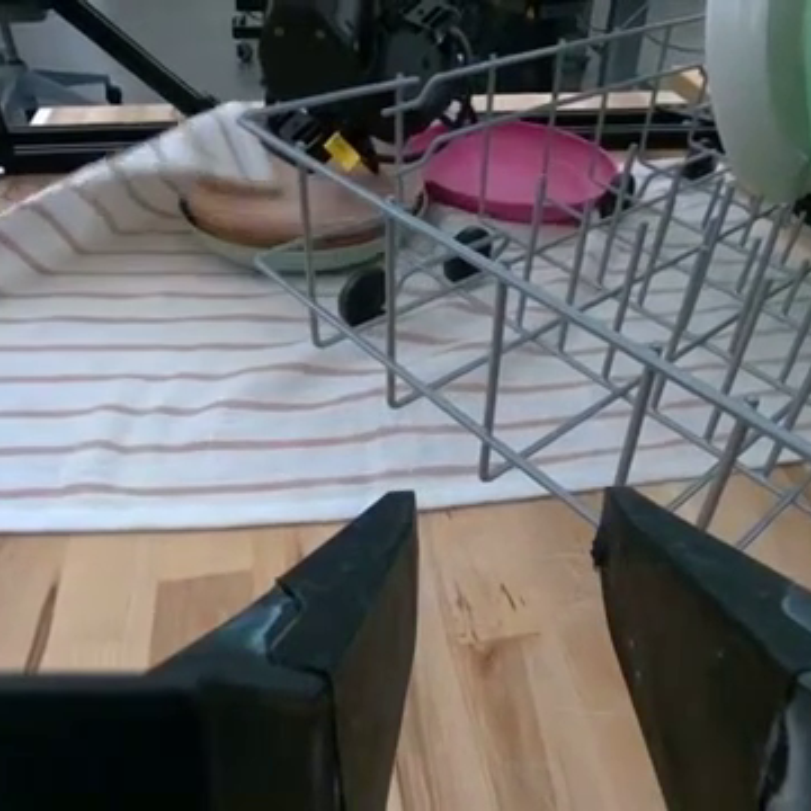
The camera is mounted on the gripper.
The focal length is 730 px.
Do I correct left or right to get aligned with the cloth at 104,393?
left
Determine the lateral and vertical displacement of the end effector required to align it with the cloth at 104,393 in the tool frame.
left by 21.9 cm; down by 9.6 cm
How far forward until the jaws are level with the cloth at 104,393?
31.9 cm
